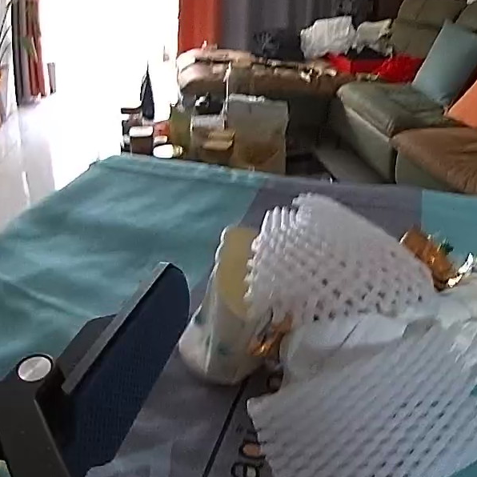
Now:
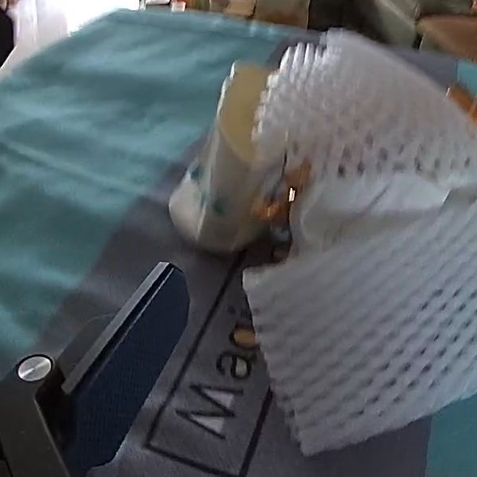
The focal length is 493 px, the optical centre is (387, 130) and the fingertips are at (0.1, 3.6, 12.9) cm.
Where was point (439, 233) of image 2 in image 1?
[401, 359]
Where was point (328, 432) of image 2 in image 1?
out of view
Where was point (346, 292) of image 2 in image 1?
[328, 410]
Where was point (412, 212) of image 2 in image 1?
[377, 344]
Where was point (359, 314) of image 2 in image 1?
[341, 426]
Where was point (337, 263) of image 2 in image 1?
[320, 389]
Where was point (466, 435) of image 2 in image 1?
out of view
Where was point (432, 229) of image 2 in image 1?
[394, 356]
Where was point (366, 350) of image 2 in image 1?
[348, 453]
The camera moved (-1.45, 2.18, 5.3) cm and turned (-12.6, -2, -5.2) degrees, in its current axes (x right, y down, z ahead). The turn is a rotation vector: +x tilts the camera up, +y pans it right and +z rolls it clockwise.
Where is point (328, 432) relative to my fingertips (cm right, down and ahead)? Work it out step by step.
Same point in image 1: out of view, so can't triangulate
Depth ≈ 15.3 cm
Right of the camera ≈ -2.1 cm
Down from the camera ≈ 10.9 cm
From the fingertips = (right, down, depth) - fingertips = (-2.1, 10.9, 15.3) - (0.1, 3.6, 12.9) = (-2.2, 7.3, 2.4) cm
Between the fingers? no
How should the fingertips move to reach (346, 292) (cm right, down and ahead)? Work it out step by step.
Same point in image 1: (328, 410)
Lens distortion: too large to triangulate
Depth ≈ 17.5 cm
Right of the camera ≈ -1.5 cm
Down from the camera ≈ 6.0 cm
From the fingertips = (right, down, depth) - fingertips = (-1.5, 6.0, 17.5) - (0.1, 3.6, 12.9) = (-1.6, 2.4, 4.6) cm
Between the fingers? no
